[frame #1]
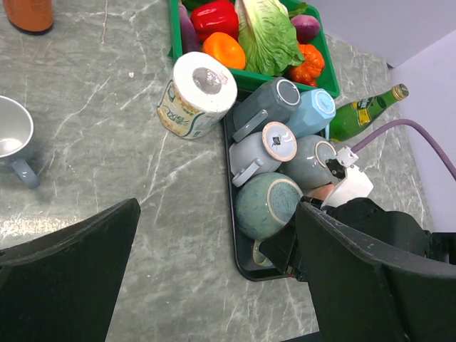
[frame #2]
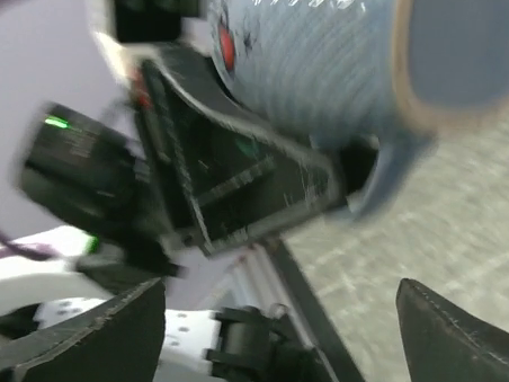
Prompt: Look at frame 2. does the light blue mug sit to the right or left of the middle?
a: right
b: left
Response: a: right

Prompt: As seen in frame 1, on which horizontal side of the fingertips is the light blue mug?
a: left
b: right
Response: a: left

